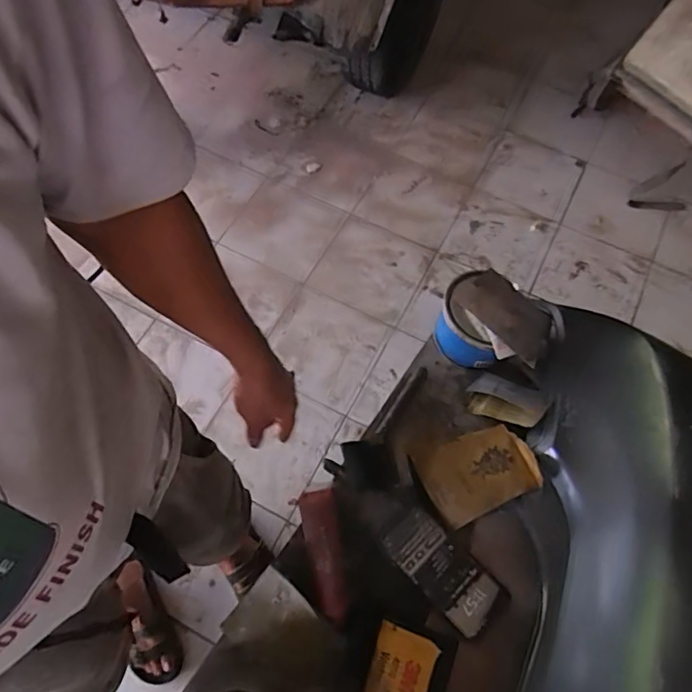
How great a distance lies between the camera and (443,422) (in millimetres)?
810

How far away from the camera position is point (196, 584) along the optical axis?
125.1 cm

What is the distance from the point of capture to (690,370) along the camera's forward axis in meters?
0.81

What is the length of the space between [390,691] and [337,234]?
1.29 meters

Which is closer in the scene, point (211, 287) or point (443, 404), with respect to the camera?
point (211, 287)

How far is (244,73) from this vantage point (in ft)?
6.60

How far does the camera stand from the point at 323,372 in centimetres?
148.2

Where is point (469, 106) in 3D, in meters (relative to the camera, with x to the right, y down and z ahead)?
(0.426, -0.827, 1.894)

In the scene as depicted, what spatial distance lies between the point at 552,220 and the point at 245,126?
1.06m

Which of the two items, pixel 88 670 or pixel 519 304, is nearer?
pixel 88 670

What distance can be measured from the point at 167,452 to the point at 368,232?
49.53 inches

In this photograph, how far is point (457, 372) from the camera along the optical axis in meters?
0.84

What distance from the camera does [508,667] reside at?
0.64 m

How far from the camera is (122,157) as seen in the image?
29.2 cm

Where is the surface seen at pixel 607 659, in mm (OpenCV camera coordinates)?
(286, 344, 601)

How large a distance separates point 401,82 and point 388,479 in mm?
1481

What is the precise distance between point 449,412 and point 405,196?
111.9 cm

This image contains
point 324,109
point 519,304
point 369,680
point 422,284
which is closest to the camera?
point 369,680

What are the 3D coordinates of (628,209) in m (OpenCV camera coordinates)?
(0.907, -0.439, 1.760)

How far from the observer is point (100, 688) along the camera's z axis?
72.6 centimetres

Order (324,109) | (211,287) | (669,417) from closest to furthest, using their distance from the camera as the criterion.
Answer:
1. (211,287)
2. (669,417)
3. (324,109)

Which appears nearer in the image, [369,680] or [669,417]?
[369,680]

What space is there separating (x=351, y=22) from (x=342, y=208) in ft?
1.68
